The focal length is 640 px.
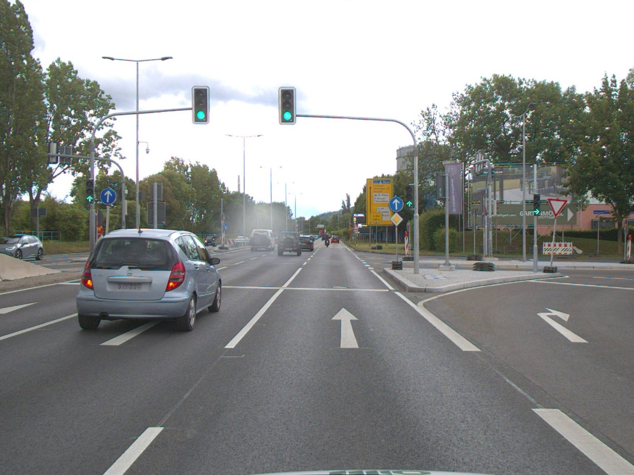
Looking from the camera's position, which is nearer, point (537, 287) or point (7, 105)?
point (537, 287)

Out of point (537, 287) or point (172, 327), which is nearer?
point (172, 327)

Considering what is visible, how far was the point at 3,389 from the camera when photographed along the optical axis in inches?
257

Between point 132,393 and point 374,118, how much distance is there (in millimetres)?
19210

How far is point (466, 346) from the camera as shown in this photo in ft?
29.5

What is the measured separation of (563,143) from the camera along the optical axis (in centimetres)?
4865

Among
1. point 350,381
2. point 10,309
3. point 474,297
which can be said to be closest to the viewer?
point 350,381

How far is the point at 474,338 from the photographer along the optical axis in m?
9.81

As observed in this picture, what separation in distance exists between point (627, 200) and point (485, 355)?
43.0 metres

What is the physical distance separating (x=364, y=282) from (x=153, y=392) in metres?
15.3

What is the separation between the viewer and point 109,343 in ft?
30.2

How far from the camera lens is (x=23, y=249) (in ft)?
126

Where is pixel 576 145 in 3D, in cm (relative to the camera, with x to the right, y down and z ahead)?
(1987, -673, 4817)

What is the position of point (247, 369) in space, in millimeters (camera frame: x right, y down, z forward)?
(-798, 1457, 7455)

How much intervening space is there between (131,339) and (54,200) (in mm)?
77778

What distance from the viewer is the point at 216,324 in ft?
36.9

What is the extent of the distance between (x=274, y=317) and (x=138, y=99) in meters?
29.5

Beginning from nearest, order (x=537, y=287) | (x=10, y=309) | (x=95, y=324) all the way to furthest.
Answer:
(x=95, y=324)
(x=10, y=309)
(x=537, y=287)

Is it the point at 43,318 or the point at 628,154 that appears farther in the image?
the point at 628,154

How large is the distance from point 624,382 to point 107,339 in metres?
6.97

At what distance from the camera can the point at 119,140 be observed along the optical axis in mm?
75073

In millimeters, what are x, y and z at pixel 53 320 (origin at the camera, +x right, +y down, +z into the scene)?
(-4631, 1396, 11512)

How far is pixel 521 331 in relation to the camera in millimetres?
10581
